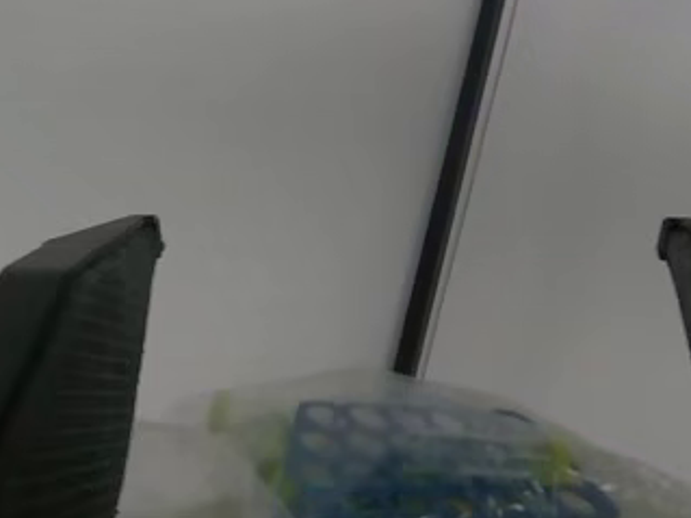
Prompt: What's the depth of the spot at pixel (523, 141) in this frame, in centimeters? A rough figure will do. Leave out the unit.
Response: 76

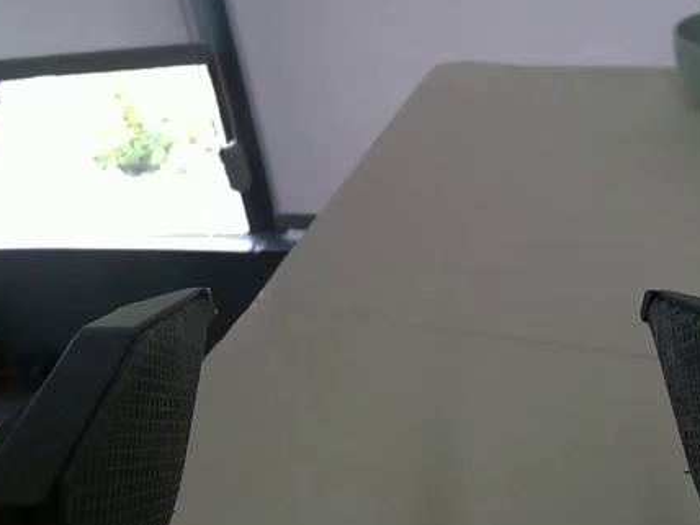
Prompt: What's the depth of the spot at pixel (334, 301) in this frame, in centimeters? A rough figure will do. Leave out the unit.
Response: 37

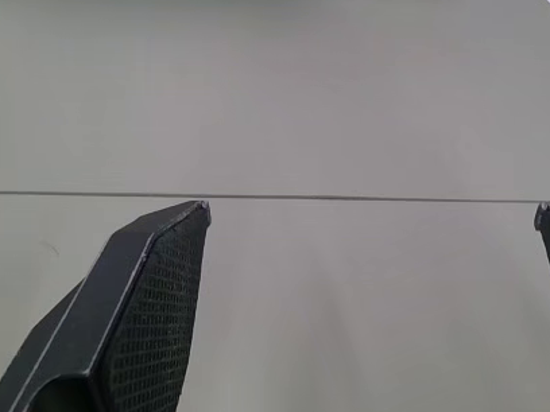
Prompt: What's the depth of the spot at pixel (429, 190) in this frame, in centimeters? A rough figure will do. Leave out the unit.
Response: 25

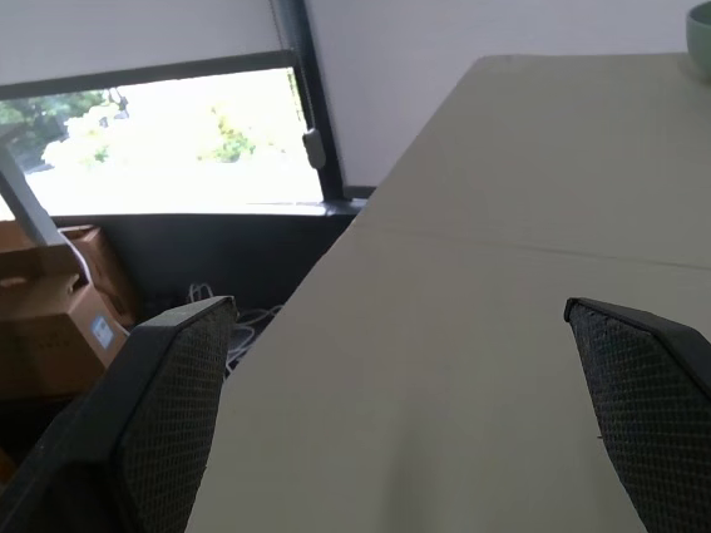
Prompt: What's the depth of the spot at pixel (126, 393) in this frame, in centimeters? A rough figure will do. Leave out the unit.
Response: 6

